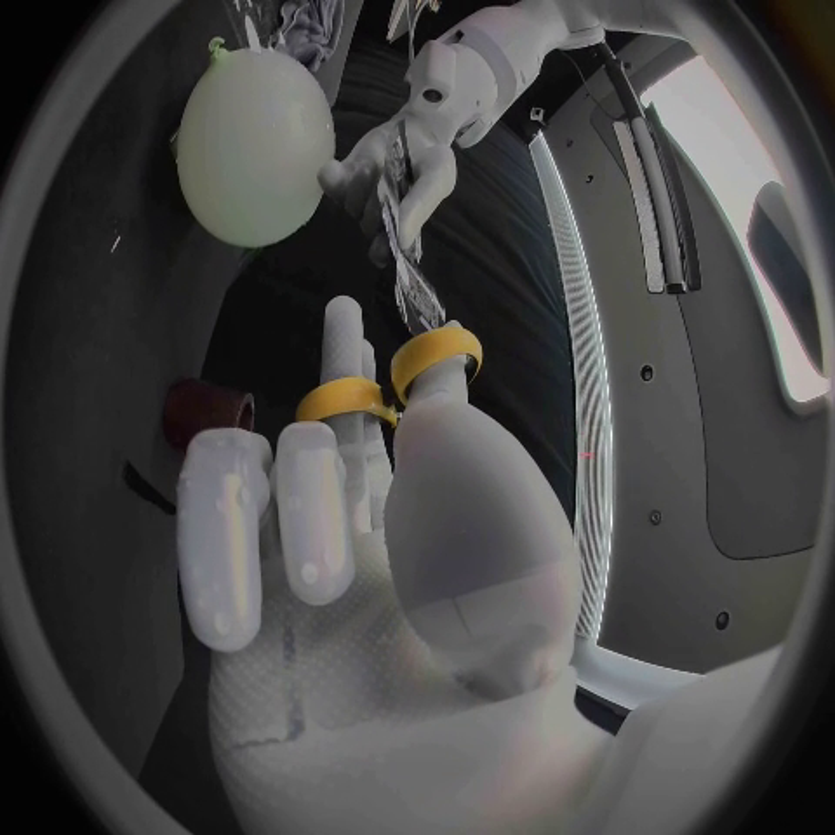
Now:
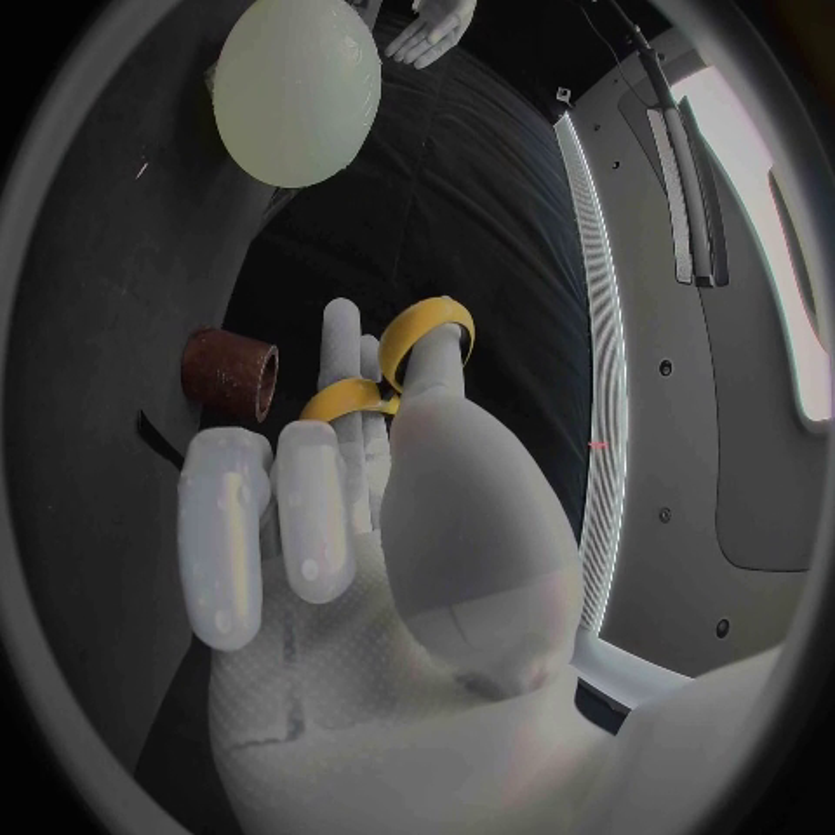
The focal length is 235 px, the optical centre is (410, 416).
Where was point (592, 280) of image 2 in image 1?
[570, 296]
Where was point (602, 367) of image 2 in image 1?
[584, 379]
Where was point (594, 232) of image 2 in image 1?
[570, 247]
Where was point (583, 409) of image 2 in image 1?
[567, 423]
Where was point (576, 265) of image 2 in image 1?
[554, 282]
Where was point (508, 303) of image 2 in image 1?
[487, 326]
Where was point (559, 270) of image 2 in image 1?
[537, 288]
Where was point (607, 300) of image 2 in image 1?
[586, 313]
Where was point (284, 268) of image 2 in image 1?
[264, 306]
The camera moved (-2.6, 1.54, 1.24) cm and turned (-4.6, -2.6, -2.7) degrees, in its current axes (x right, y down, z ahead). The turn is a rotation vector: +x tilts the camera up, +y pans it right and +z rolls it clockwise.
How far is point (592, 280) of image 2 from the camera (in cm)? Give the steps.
Same point in image 1: (570, 296)
Lens distortion: too large to triangulate
Depth by eye ≈ 124.1 cm
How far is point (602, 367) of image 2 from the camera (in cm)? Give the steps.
Same point in image 1: (584, 379)
Lens distortion: too large to triangulate
Depth by eye ≈ 117.5 cm
